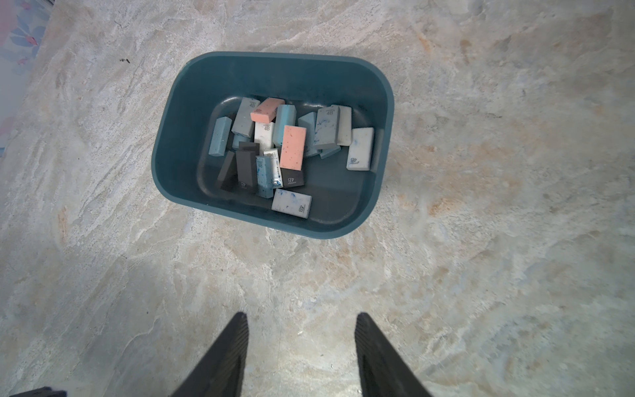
In the wrist camera view, aligning the jaws with the dark grey eraser at (245, 156) takes a move of 3 inches left and 1 inch up.
The forward distance from the fingertips along the tool axis to the blue eraser at (223, 123) is 9 inches.
Along the tool axis, the dark grey eraser at (245, 156) sits beyond the tool tip by 7 inches.
